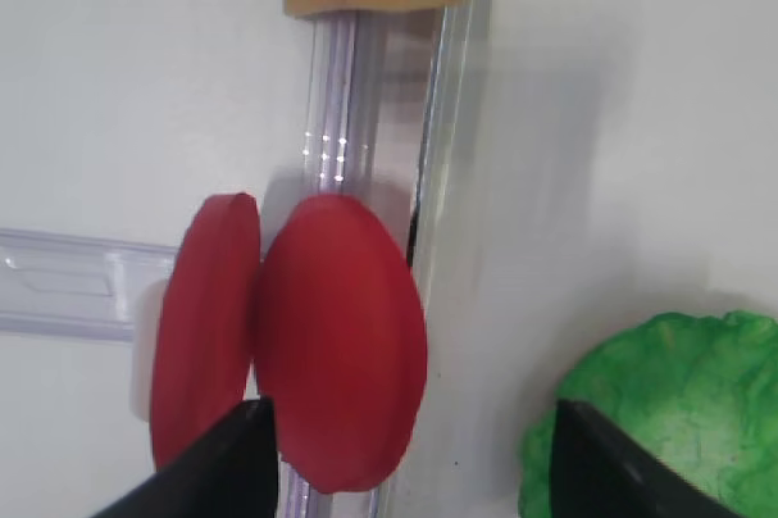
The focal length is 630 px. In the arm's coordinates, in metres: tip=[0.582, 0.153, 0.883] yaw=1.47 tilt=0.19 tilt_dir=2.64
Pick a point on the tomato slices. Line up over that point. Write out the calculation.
Tomato slices: at (341, 340)
Spot straight below the gripper: (406, 379)
Gap right in the image ≈ -0.015 m
Gap up in the image ≈ 0.008 m
Image right, in the arm's axes = (cos(yaw), sin(yaw)) = (cos(1.47), sin(1.47)) = (0.101, 0.995)
Image up, in the arm's axes = (-sin(yaw), cos(yaw)) = (-0.995, 0.101)
Move = gap right × image right + gap up × image up = -0.015 × (0.101, 0.995) + 0.008 × (-0.995, 0.101) = (-0.009, -0.014) m
New position = tip + move = (0.582, 0.153) + (-0.009, -0.014) = (0.573, 0.139) m
Length of the move = √((-0.009)² + (-0.014)²) = 0.017 m
Already lined up (within 0.02 m)? 0.017 < 0.02, so yes
